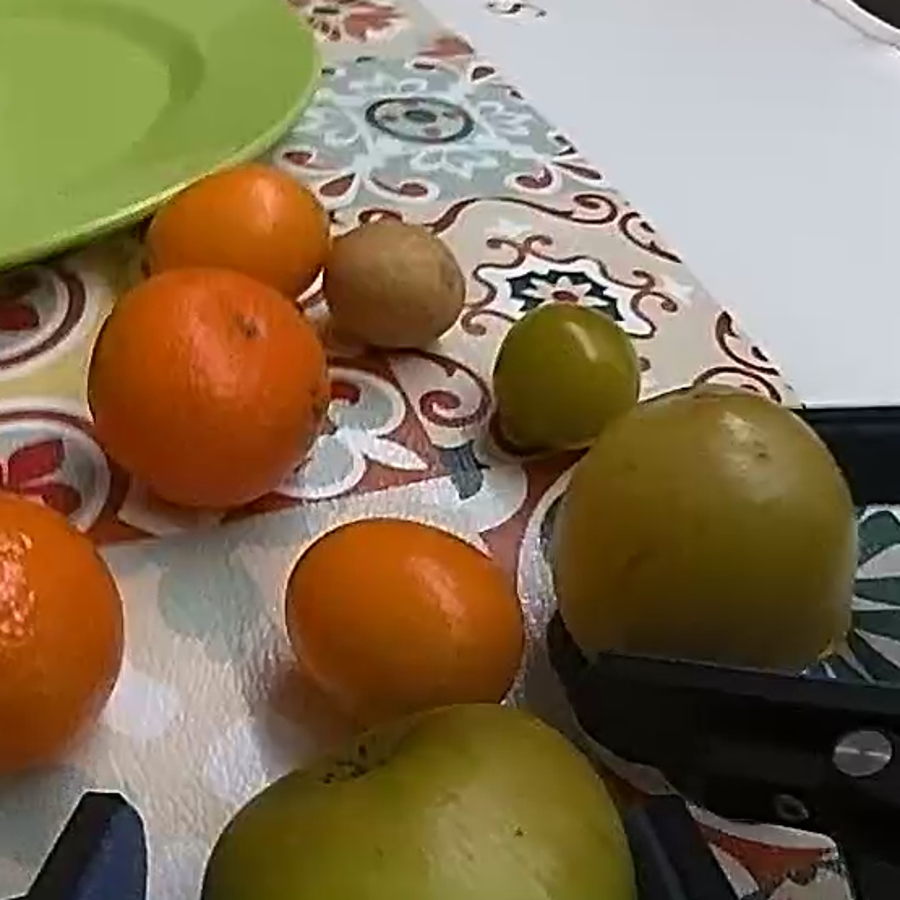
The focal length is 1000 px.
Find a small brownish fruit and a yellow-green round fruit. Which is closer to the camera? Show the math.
Small brownish fruit: pixel (394, 281), depth ≈ 18.8 cm
Yellow-green round fruit: pixel (711, 531), depth ≈ 13.1 cm
Comparison: 13.1 < 18.8
Closer to the camera: yellow-green round fruit
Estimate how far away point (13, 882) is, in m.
0.129
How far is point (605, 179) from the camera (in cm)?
26.7
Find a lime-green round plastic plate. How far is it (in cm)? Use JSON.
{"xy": [62, 91], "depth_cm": 25.8}
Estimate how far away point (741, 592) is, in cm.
13.1
